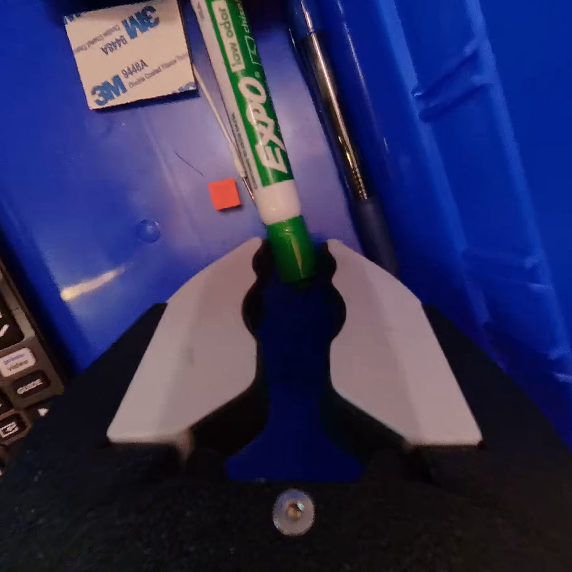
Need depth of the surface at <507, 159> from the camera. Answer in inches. Estimated at 2.8in.
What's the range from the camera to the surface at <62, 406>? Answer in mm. Its depth is about 70mm.
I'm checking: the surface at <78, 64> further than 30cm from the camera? No.
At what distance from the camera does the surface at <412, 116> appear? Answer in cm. Its depth is about 9.3cm.
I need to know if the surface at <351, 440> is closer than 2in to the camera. No.
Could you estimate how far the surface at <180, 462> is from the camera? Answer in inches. It's 2.6in away.
